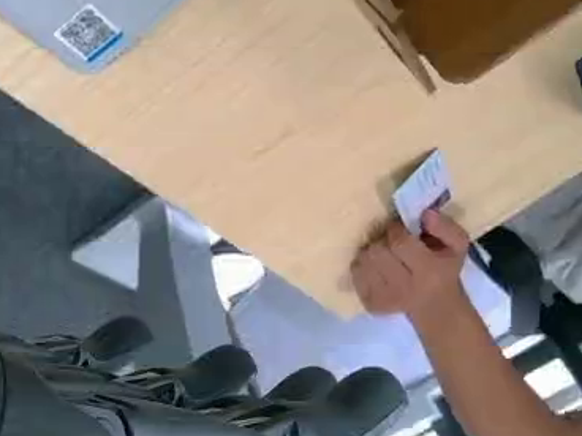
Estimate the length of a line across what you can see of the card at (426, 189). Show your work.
Physical size ~ 5.8 cm
Edges: (400, 220), (446, 166)
Apparent size = sqrt((446 - 400)**2 + (220 - 166)**2) = 71 px
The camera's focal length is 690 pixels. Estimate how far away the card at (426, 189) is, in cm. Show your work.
Depth = focal length * physical size / apparent size = 690 * 5.8 / 71 = 56.4 cm
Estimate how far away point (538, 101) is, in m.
0.54
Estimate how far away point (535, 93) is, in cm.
52.8
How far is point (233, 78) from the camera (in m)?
0.40
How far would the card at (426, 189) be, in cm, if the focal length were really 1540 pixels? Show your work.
Depth = focal length * physical size / apparent size = 1540 * 5.8 / 71 = 125.8 cm
